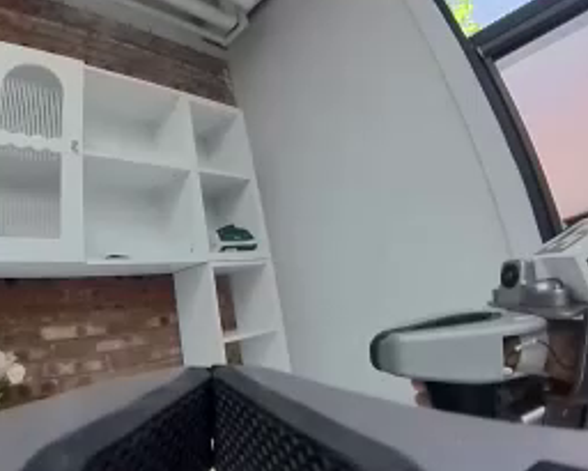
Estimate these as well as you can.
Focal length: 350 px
Input: Please report the distance between the lens and the spot at pixel [272, 295]. Report lengths in feet.
Output: around 4ft
Input: More than 6ft between the camera and the spot at pixel [150, 104]? True or false?
Output: false
Input: If you measured straight from the spot at pixel [230, 42] to the spot at pixel [288, 267] with a ruler, what would you get in feet?
Output: around 5ft
Input: Could you check if the spot at pixel [288, 267] is closer to the camera than 11ft? True or false?
Output: true
Input: What is the distance between the camera and the spot at pixel [173, 224] in feet?
Output: around 4ft
